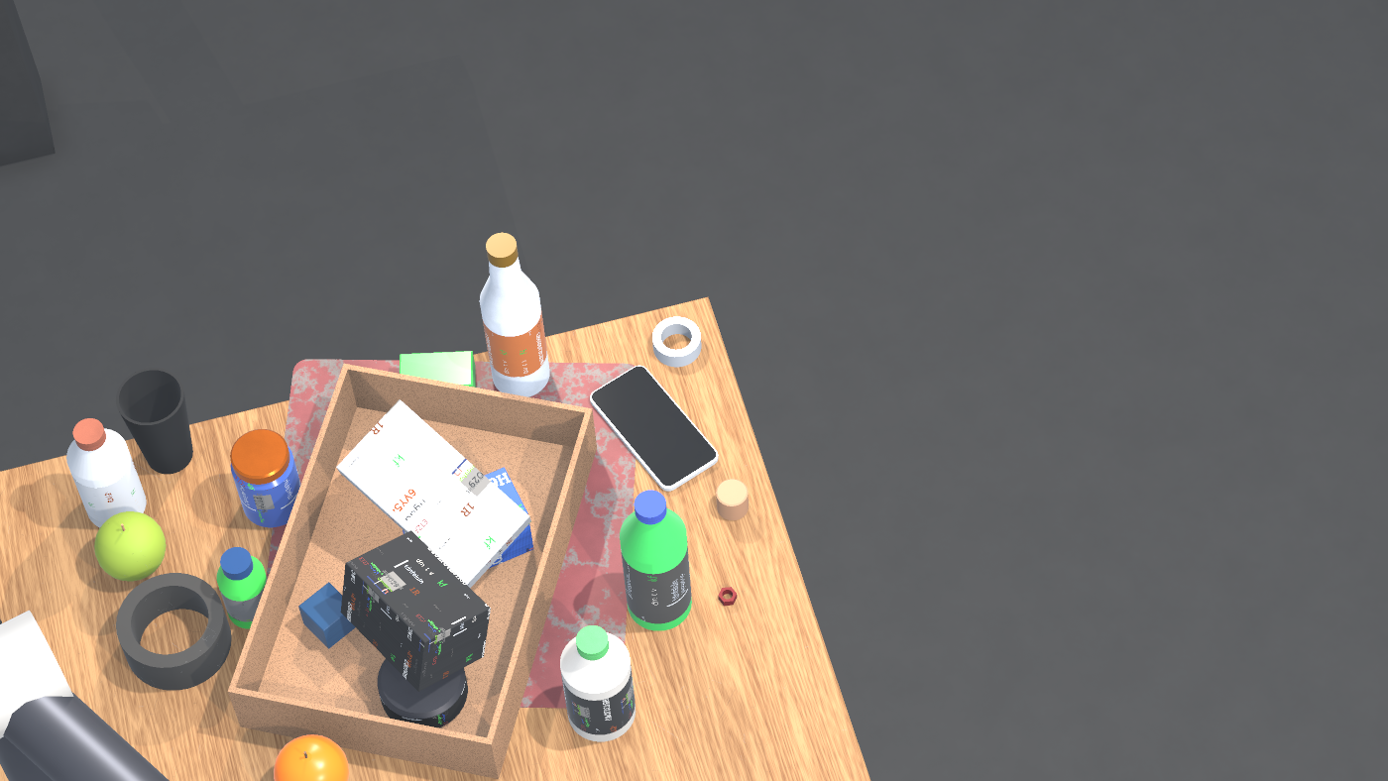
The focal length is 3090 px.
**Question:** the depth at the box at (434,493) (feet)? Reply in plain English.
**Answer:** Relative to the camera, the box at (434,493) sits at a depth of 9.8 feet.

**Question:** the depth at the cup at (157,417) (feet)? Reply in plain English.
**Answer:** Relative to the camera, the cup at (157,417) sits at a depth of 10.3 feet.

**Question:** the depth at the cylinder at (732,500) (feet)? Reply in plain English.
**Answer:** Relative to the camera, the cylinder at (732,500) sits at a depth of 10.1 feet.

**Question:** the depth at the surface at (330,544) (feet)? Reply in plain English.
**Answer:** Relative to the camera, the surface at (330,544) sits at a depth of 10.2 feet.

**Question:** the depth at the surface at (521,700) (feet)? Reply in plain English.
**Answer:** Relative to the camera, the surface at (521,700) sits at a depth of 9.8 feet.

